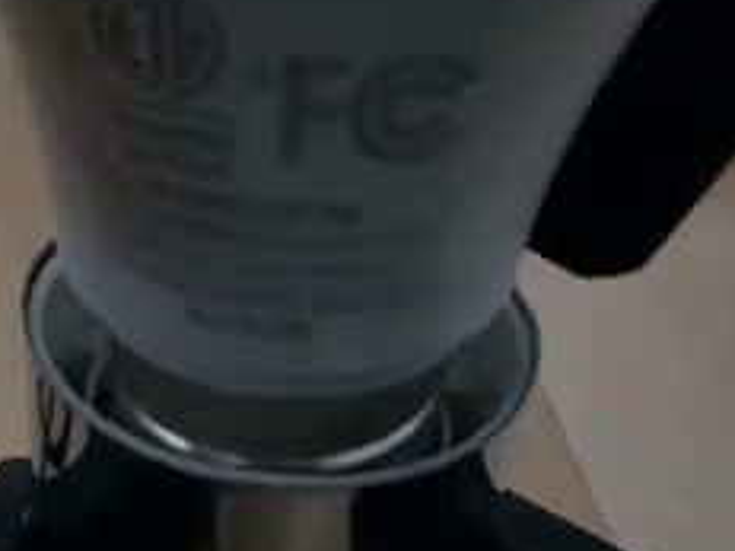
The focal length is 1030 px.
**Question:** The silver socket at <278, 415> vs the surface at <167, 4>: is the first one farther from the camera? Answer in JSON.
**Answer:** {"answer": true}

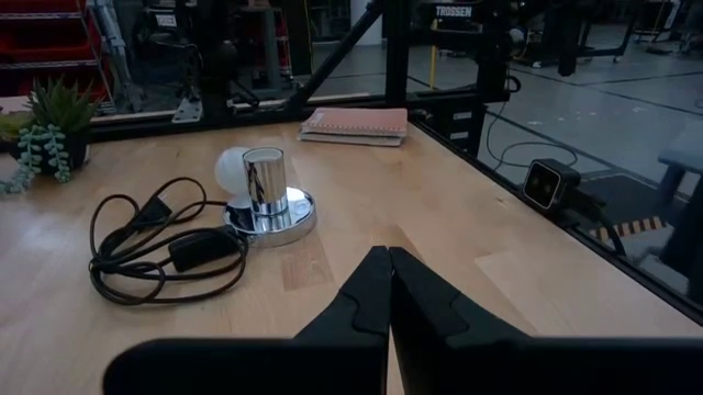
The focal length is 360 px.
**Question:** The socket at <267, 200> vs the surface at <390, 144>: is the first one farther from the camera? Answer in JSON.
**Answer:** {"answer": false}

